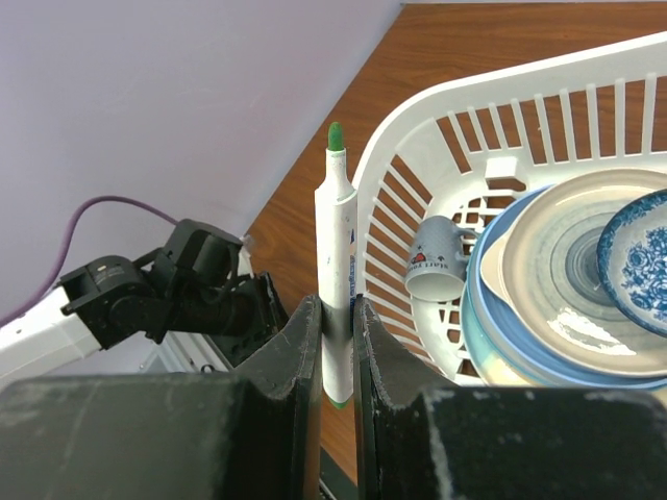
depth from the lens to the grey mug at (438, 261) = 445 mm
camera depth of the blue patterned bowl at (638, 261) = 336 mm
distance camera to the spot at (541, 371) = 347 mm
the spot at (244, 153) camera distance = 743 mm
